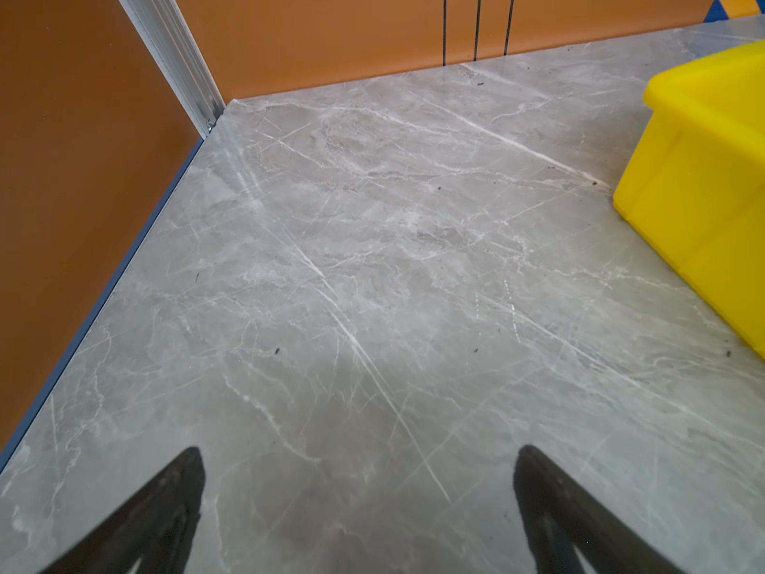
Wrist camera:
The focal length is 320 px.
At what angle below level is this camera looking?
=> approximately 54°
